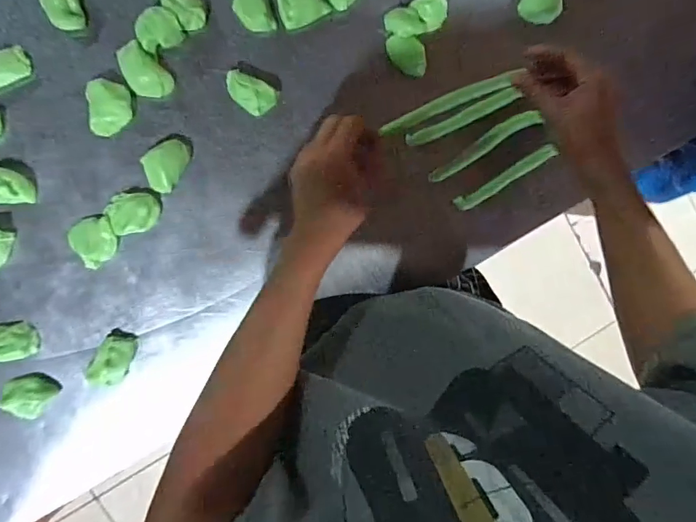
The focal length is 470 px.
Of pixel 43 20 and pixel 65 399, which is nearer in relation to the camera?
pixel 43 20

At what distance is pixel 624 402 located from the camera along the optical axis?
27.1cm

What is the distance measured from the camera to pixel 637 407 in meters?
0.265

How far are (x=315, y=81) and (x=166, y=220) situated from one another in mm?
220

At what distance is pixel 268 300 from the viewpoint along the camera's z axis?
1.356 ft

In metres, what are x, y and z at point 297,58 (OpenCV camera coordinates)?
(-0.055, -0.223, 0.501)

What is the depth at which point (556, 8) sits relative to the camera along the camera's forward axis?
49.8 cm

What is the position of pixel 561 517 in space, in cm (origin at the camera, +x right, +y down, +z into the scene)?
(10.1, 12.0, 22.6)

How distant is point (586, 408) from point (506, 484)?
7.0cm

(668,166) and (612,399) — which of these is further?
(668,166)

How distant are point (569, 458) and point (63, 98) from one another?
54.4 cm

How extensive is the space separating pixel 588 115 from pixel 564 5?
7.13 inches

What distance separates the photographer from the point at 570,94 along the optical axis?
429mm

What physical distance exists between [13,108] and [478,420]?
52.2cm

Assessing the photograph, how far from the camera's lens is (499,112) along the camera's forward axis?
48.3cm

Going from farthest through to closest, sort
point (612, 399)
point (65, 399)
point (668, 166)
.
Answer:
point (668, 166), point (65, 399), point (612, 399)

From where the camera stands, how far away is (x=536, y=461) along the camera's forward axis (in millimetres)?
262

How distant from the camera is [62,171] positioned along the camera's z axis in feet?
1.633

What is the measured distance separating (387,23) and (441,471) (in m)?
0.445

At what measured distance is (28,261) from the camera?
51.3 cm

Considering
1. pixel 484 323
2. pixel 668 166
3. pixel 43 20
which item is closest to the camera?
pixel 484 323

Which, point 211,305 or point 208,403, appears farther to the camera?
point 211,305

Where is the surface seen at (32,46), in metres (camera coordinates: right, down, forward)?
(-0.317, -0.219, 0.484)
